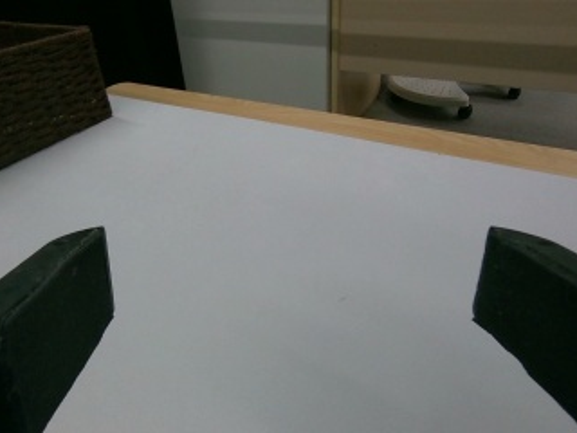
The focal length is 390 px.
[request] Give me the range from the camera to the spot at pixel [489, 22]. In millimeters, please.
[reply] 1220 millimeters
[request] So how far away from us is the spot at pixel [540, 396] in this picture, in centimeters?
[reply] 21.2 centimeters
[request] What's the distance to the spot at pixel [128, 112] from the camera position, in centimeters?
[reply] 55.2 centimeters
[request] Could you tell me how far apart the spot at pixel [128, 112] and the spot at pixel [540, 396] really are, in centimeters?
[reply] 55.3 centimeters
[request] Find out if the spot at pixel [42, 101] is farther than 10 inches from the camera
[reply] yep
